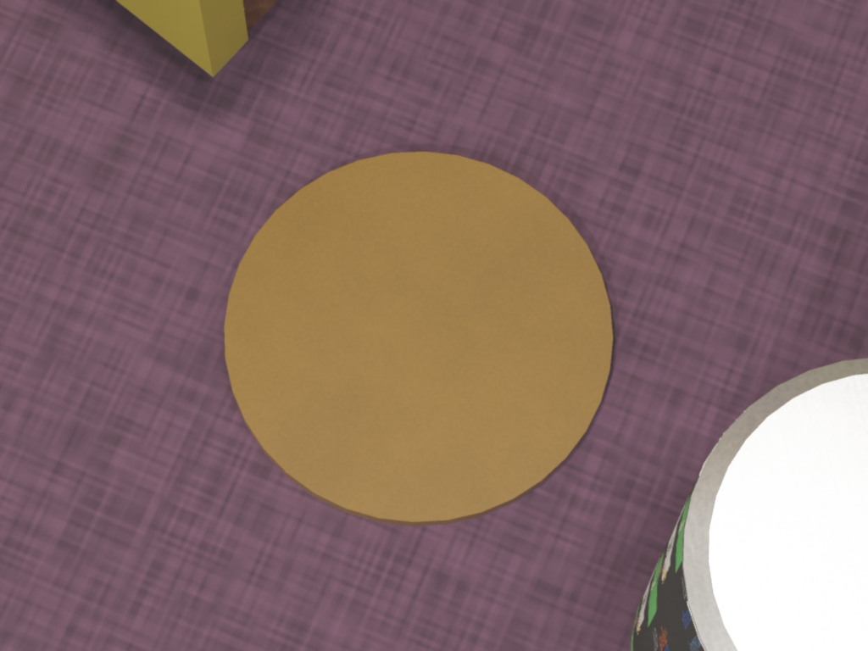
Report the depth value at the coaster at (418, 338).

53.8 cm

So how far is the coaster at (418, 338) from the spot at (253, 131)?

6.4 cm

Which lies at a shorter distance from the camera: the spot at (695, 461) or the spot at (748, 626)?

the spot at (748, 626)

